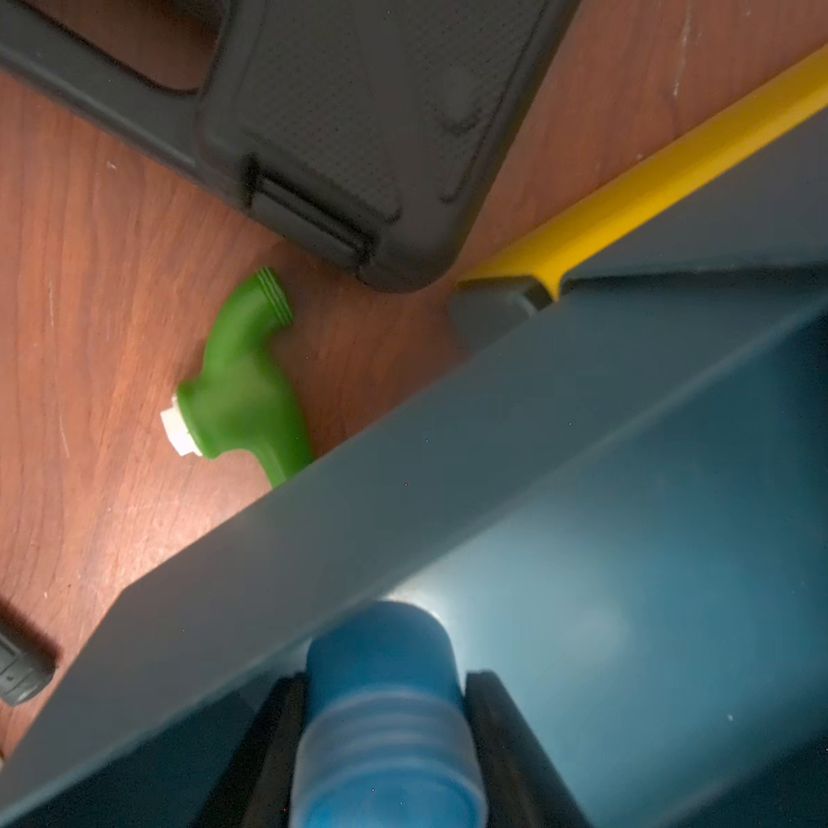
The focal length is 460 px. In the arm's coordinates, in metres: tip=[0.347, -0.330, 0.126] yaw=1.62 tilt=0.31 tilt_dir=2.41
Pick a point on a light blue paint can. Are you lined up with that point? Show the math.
Light blue paint can: pixel (381, 747)
Going straight down, the gripper lands at: (334, 487)
Gap right in the picture: about -0.007 m, ignoring height (the point only appears right of the landing spot because of the viewpoint)
Gap up in the picture: about 0.015 m, ignoring height (the point only appears below the landing spot because of the viewpoint)
Picture right, in the arm's axes = (cos(yaw), sin(yaw)) = (cos(1.62), sin(1.62)) = (-0.049, 0.999)
Picture up, in the arm's axes = (-sin(yaw), cos(yaw)) = (-0.999, -0.049)
Move = gap right * picture right + gap up * picture up = -0.007 * (-0.049, 0.999) + 0.015 * (-0.999, -0.049) = (-0.015, -0.008) m
Goal = tip + move = (0.347, -0.330) + (-0.015, -0.008) = (0.332, -0.338) m
Length of the move = sqrt((-0.015)^2 + (-0.008)^2) = 0.017 m
Lined up (within 0.02 m)? 0.017 < 0.02, so yes
